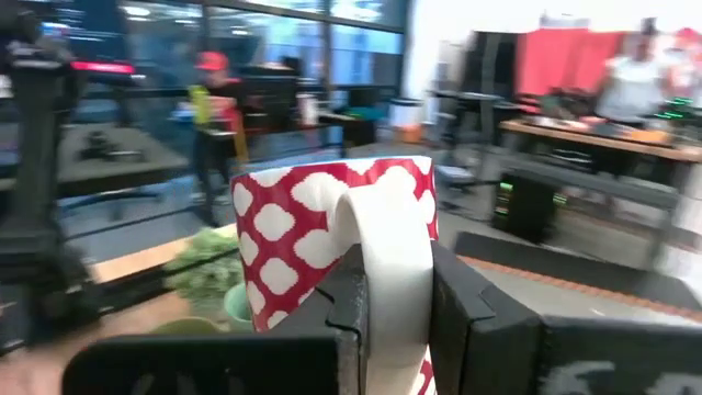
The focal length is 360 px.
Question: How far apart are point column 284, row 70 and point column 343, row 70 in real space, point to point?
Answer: 95.3 inches.

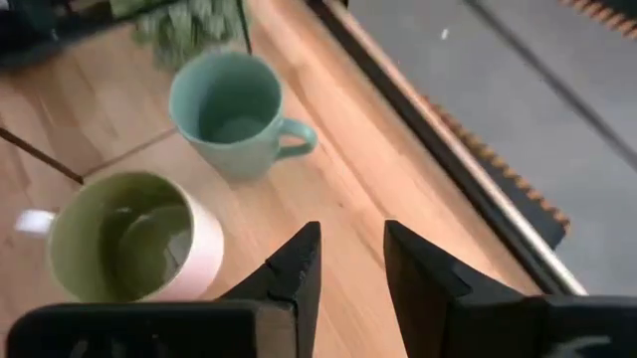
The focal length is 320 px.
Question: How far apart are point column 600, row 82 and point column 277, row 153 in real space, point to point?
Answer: 77.5 inches.

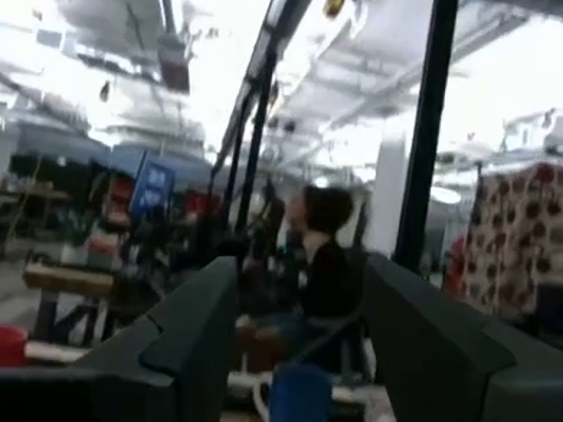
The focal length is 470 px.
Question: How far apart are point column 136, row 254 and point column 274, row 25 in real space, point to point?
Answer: 82.8 inches.

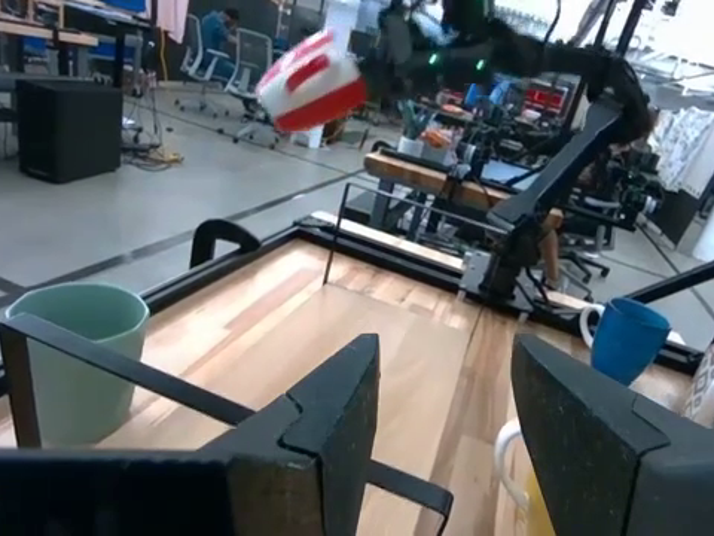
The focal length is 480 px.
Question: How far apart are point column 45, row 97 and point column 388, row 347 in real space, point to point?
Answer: 133.0 inches.

